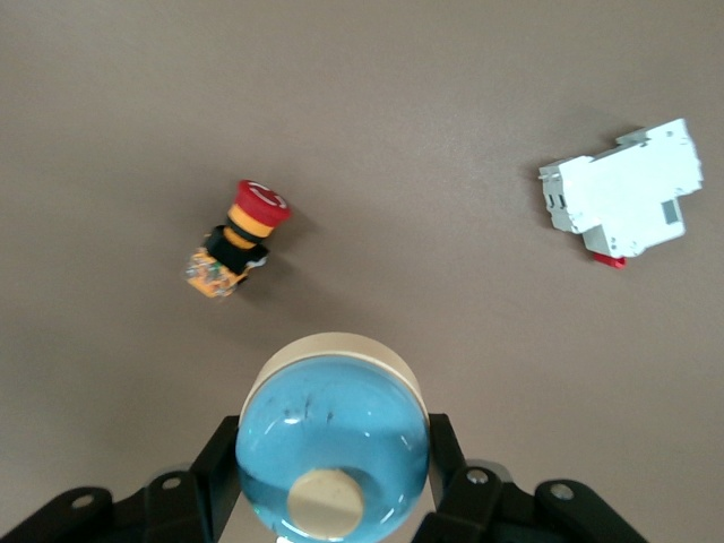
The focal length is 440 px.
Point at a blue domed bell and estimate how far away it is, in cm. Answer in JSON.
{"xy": [332, 439], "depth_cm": 11.7}
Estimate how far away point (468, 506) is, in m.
0.10
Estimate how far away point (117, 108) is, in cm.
29.5
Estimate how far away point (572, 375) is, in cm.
31.6
